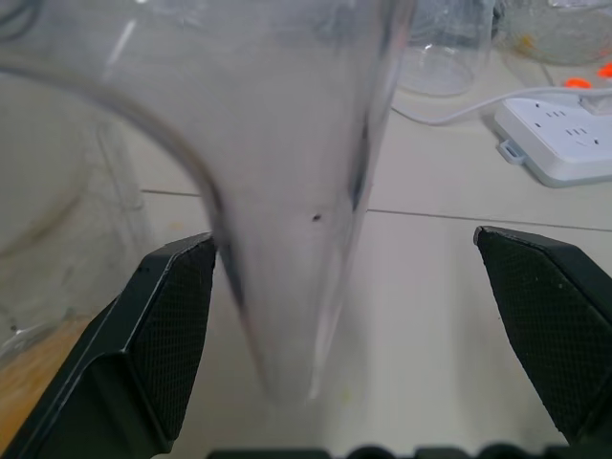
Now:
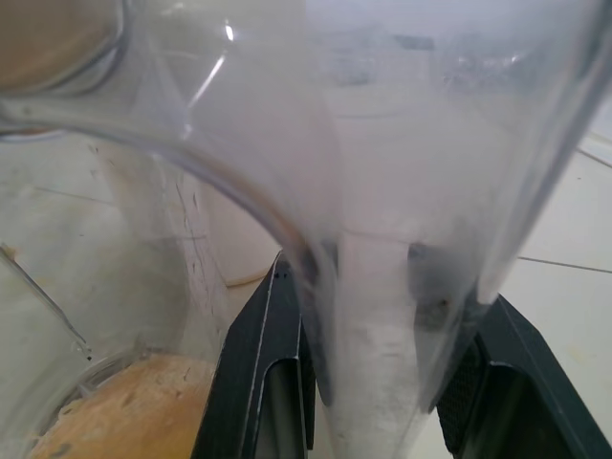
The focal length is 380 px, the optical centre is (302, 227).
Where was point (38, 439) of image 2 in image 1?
out of view
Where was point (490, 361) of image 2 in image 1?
on the gripper
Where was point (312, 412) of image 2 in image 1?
on the gripper
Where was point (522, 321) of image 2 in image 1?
on the gripper
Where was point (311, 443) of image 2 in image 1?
on the gripper
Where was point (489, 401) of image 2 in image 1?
on the gripper
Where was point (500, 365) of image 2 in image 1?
on the gripper
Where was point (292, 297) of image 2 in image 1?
on the gripper
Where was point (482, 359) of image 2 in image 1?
on the gripper
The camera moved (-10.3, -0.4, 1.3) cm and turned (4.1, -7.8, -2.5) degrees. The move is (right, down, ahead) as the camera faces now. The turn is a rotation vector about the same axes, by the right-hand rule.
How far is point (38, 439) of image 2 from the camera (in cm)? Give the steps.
In image 1: out of view, so can't triangulate
Estimated depth ≈ 11.2 cm
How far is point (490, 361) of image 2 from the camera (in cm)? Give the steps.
In image 1: it moves with the camera, so can't triangulate
Estimated depth ≈ 6.2 cm
